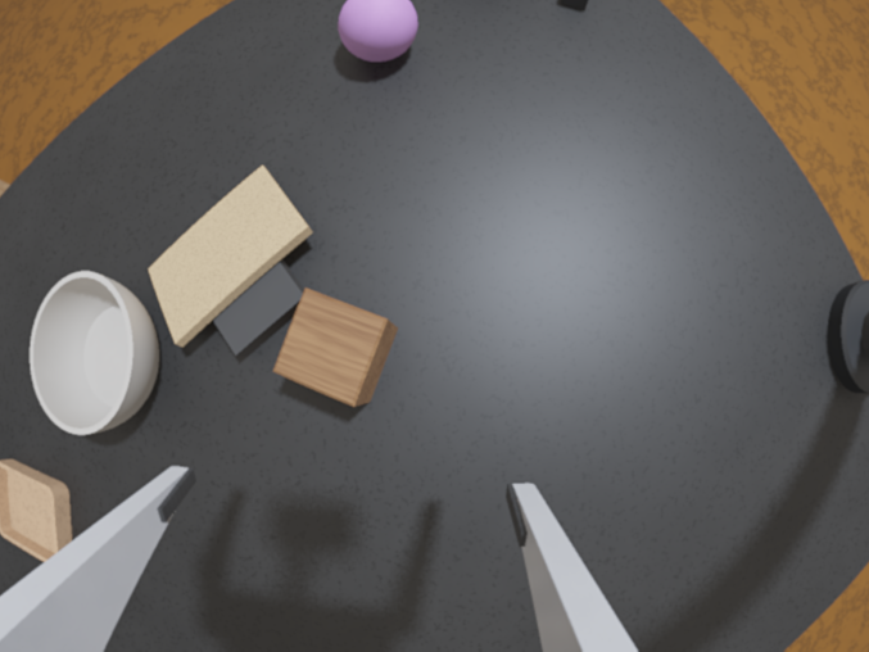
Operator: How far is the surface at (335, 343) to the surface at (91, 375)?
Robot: 22 centimeters.
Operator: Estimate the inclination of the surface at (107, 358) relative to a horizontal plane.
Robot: 0°.
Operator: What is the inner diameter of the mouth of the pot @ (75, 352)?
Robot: 10 centimeters.
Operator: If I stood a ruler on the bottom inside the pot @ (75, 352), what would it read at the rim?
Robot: 5 centimeters.
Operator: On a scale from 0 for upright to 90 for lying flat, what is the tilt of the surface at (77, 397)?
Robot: 23°.
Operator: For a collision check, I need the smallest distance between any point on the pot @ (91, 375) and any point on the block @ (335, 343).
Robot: 10 centimeters.
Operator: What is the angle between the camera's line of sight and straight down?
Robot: 7°.
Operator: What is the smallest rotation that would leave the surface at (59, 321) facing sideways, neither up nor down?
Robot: 11°.
